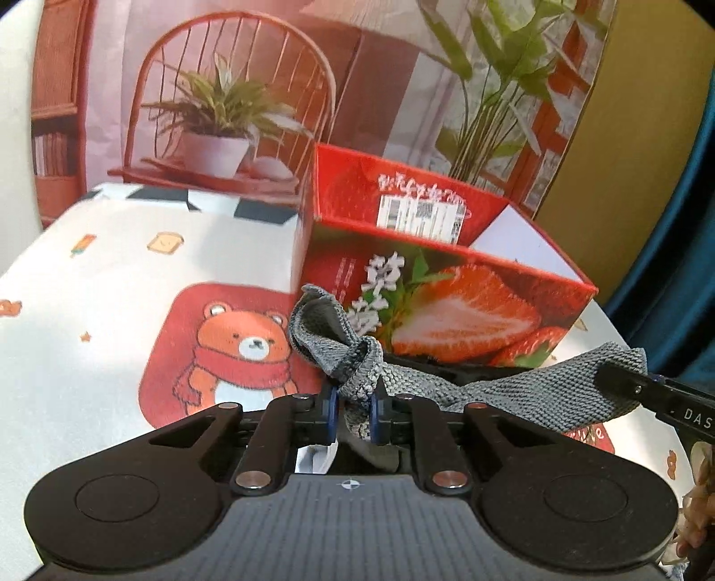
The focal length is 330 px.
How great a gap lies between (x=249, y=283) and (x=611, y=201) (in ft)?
2.474

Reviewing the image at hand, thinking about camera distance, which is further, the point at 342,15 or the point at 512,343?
the point at 342,15

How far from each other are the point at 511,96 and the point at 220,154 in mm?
572

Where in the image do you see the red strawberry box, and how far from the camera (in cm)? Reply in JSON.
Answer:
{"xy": [447, 286], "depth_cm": 25.8}

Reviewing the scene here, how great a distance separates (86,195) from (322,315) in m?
0.502

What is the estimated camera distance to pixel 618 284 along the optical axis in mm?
618

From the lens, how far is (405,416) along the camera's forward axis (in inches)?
3.85

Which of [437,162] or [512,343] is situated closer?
[512,343]

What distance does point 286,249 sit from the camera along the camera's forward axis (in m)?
0.409

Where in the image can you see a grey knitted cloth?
(491, 389)

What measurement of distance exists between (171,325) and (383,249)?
7.69 inches

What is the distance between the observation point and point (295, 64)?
0.465 meters

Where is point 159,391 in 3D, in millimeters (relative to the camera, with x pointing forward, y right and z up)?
(215, -147, -70)

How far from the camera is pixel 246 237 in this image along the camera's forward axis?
408 millimetres

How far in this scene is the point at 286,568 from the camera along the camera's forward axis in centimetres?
3.6

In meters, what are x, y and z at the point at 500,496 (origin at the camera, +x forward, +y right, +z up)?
(0.050, 0.028, -0.037)

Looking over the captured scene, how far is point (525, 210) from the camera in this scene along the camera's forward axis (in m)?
0.669

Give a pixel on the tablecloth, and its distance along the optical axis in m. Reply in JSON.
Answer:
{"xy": [111, 313], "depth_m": 0.251}

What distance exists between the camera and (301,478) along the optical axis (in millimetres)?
60

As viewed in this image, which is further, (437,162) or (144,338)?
(437,162)
